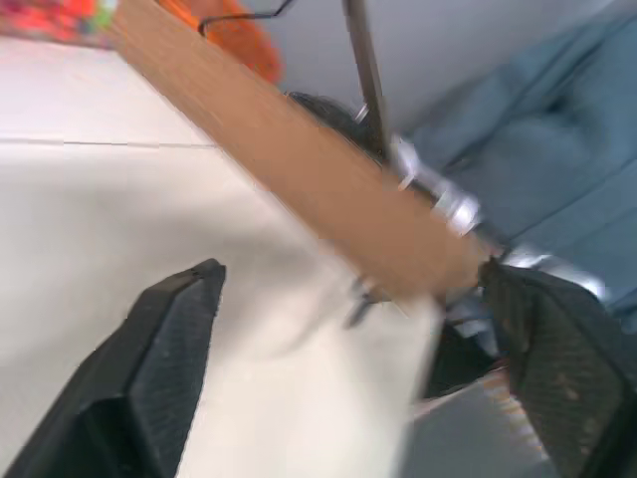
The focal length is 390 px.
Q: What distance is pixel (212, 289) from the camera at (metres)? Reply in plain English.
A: Relative to the camera, pixel (212, 289) sits at a depth of 0.094 m.
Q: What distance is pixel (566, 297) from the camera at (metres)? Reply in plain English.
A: Relative to the camera, pixel (566, 297) sits at a depth of 0.072 m.
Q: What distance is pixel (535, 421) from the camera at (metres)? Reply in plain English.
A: Relative to the camera, pixel (535, 421) sits at a depth of 0.077 m.
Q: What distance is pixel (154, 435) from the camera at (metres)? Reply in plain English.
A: Relative to the camera, pixel (154, 435) sits at a depth of 0.062 m.
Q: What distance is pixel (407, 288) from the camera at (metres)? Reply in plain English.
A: Relative to the camera, pixel (407, 288) sits at a depth of 0.109 m.
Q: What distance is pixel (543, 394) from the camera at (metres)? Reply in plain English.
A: Relative to the camera, pixel (543, 394) sits at a depth of 0.073 m.
